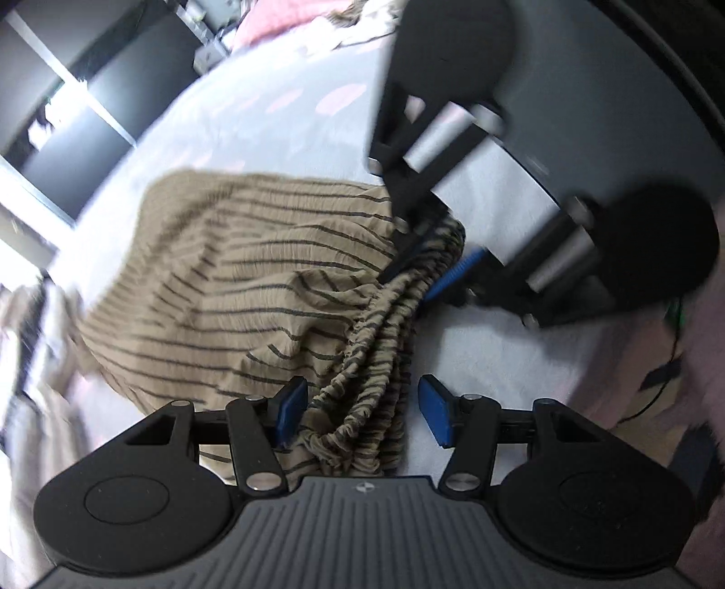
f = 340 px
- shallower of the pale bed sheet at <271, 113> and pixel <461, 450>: pixel <461, 450>
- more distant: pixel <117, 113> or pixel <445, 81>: pixel <117, 113>
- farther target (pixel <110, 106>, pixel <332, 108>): pixel <110, 106>
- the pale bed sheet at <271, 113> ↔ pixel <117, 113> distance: 84 inches
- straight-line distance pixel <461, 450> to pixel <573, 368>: 4 inches
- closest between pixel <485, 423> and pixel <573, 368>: pixel <485, 423>
